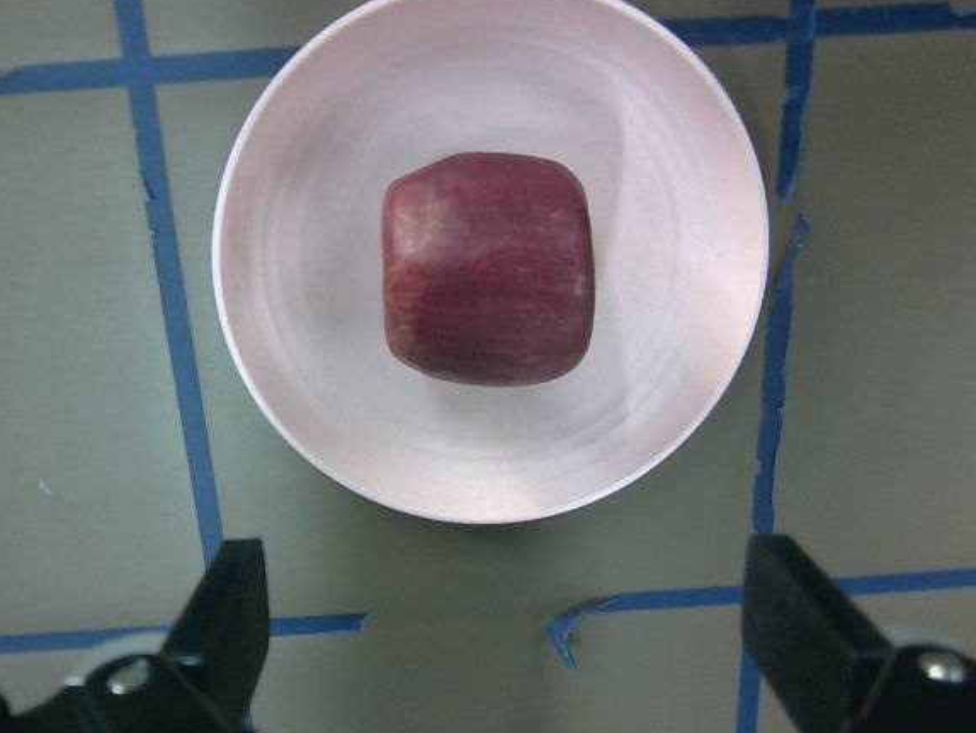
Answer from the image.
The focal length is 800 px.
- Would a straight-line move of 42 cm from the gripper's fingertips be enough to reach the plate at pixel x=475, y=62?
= Yes.
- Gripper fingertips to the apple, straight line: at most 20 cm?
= Yes.
